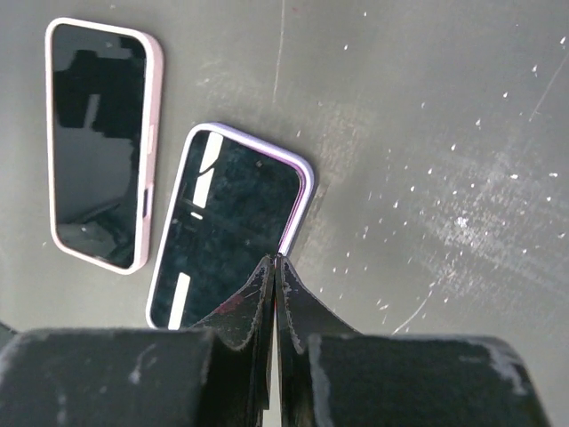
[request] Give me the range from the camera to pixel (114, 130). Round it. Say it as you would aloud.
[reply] twenty-one centimetres
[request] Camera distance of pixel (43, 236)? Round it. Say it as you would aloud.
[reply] twenty-seven centimetres
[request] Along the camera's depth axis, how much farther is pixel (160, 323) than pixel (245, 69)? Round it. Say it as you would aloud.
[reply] five centimetres
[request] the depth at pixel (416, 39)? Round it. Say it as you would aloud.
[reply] sixteen centimetres
